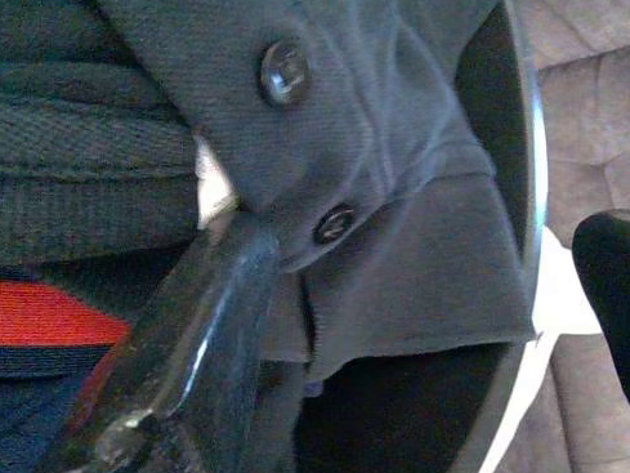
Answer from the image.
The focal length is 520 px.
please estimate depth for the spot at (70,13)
About 3.2 in.
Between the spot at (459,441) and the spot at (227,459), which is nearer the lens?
The closer one is the spot at (227,459).
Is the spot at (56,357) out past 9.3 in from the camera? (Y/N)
N.
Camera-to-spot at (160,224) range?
Maybe 3.4 in.
